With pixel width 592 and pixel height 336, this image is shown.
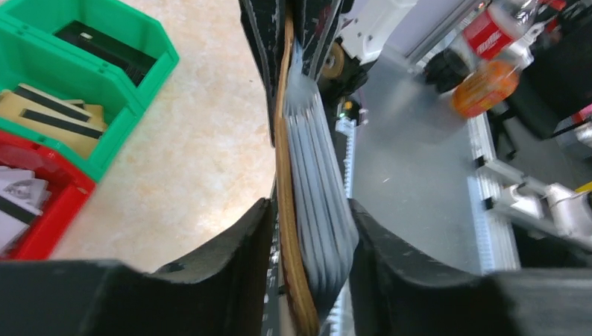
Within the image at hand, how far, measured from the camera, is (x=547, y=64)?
92.11 inches

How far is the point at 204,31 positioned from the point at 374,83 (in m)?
0.410

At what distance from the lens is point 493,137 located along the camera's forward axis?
2.463 metres

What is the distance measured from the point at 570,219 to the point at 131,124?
3.448 ft

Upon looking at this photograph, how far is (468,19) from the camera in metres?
0.795

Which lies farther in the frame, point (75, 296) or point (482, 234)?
point (482, 234)

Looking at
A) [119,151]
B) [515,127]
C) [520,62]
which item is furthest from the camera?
[515,127]

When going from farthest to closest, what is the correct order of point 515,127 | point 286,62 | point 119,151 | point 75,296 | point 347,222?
point 515,127 → point 119,151 → point 286,62 → point 347,222 → point 75,296

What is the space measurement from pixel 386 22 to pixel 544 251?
763mm

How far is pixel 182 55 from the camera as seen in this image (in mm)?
569

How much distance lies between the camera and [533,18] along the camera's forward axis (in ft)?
2.332

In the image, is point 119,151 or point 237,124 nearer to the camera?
point 119,151

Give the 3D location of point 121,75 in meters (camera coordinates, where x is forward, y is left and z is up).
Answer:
(0.417, 0.223, 0.118)

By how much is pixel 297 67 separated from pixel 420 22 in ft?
2.754

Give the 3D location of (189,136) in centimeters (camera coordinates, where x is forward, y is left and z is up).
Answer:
(50.7, 16.5, 4.9)

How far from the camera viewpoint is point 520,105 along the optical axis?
6.982ft

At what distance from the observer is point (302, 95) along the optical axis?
13.1 centimetres

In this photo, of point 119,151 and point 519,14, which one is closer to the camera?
point 119,151

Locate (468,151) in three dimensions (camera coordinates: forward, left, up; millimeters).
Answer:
(842, -463, 43)

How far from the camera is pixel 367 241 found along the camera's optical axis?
95 mm

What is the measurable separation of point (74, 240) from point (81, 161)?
0.093m

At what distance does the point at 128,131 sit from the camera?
1.437 ft

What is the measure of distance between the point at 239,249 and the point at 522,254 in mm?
907
